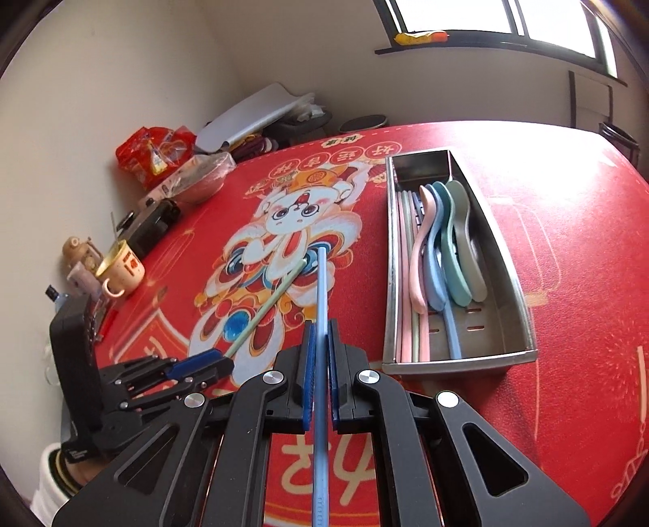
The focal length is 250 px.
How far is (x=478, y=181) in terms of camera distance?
0.27m

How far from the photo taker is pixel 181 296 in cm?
33.1

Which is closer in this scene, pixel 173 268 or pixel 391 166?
pixel 391 166

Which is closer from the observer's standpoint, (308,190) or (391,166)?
(391,166)

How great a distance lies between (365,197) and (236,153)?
688 millimetres

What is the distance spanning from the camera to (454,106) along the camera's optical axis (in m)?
0.88

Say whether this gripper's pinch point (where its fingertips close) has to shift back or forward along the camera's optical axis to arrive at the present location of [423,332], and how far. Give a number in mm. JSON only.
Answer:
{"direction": "forward", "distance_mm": 44}

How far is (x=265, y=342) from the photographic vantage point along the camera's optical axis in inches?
8.92

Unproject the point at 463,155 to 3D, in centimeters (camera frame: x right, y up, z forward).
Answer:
(23.1, 18.2, 32.4)

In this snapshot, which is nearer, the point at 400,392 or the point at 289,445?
the point at 400,392

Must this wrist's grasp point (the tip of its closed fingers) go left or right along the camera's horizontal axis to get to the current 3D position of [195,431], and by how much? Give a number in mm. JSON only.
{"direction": "left", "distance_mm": 35}

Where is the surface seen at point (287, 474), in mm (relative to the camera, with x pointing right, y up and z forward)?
(-24, -148, 136)

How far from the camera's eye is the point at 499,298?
15.8cm

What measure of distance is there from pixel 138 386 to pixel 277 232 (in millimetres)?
263

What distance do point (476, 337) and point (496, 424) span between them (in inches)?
2.75

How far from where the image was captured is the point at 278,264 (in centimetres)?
29.8

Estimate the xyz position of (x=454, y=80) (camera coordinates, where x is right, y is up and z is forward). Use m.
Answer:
(0.622, 0.872, 0.784)

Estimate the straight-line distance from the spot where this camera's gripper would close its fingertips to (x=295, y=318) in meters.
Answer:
0.11

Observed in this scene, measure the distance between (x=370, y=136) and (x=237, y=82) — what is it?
113.1 cm

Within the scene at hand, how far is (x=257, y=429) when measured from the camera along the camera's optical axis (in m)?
0.06

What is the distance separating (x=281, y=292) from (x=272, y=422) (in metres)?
0.20

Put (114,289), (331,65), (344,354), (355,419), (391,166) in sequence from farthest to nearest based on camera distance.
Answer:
1. (331,65)
2. (114,289)
3. (391,166)
4. (344,354)
5. (355,419)

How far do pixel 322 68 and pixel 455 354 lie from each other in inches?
52.02

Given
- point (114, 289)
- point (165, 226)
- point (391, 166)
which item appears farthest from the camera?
point (165, 226)

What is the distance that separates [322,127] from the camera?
3.658 ft

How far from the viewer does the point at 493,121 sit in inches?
15.00

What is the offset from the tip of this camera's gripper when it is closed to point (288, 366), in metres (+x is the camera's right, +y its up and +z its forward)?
(-0.013, 0.000, -0.040)
